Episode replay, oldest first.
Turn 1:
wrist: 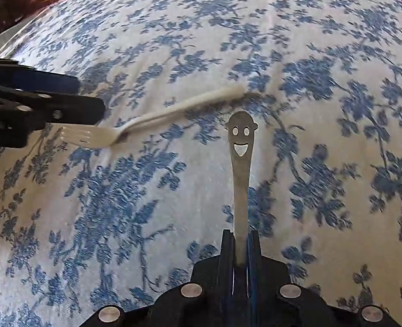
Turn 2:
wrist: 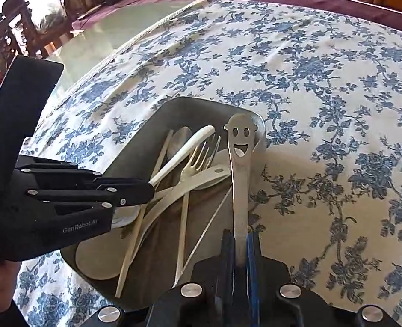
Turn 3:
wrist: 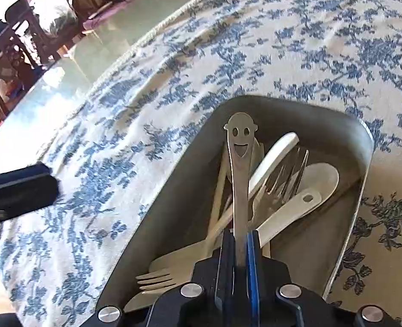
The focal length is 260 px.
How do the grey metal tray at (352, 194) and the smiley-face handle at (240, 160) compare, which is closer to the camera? the smiley-face handle
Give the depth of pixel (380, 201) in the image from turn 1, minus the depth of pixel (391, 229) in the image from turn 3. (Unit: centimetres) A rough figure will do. -2 cm
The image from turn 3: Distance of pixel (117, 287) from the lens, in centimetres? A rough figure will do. 16 cm
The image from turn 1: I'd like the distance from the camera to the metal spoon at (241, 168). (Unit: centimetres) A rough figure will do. 15 cm
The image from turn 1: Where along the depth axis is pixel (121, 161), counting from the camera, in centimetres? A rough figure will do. 19 cm
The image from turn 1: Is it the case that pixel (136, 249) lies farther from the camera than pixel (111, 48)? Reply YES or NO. NO
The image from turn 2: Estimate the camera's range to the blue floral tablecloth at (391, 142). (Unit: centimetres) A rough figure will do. 25 cm
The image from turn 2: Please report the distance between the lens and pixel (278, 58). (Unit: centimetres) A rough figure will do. 40 cm
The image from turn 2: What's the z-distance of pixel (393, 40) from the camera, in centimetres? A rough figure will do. 40 cm
